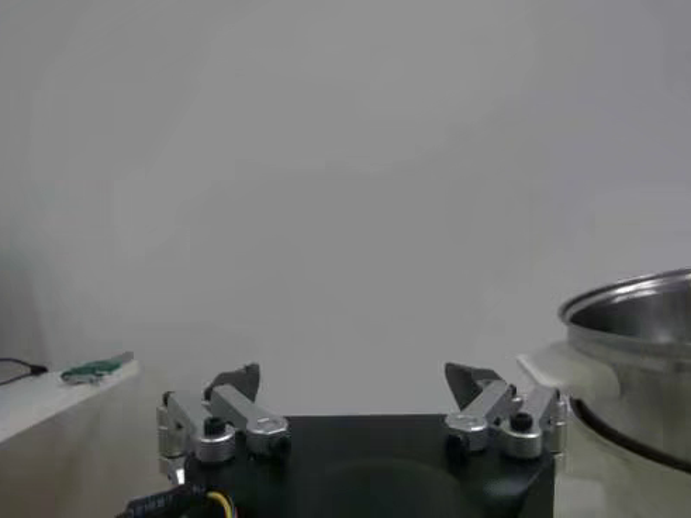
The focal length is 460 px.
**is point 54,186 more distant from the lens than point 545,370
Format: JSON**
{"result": true}

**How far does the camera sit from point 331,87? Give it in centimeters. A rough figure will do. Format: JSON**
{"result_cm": 67}

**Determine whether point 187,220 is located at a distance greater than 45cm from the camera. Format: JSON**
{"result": true}

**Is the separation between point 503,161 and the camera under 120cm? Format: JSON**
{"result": true}

